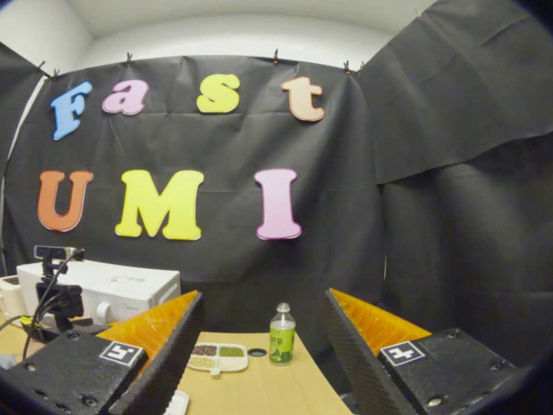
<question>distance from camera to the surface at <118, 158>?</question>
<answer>0.798 meters</answer>
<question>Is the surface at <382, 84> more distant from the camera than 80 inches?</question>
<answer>no</answer>
